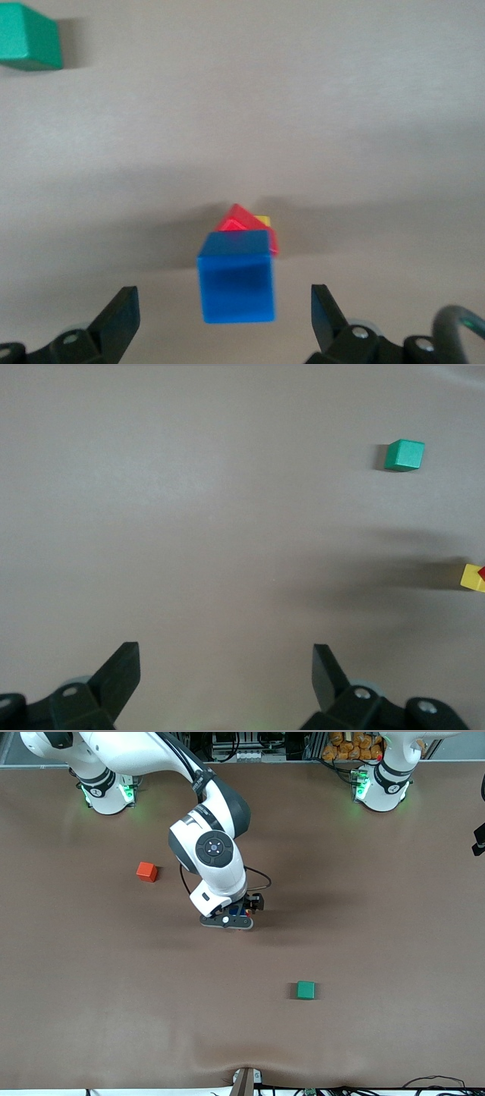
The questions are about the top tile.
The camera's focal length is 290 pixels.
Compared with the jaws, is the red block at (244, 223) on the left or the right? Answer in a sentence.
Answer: To bring the tool in line with the red block at (244, 223), nudge it right.
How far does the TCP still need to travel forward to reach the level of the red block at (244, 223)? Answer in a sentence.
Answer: To be level with the red block at (244, 223), the gripper must still advance 8.1 cm.
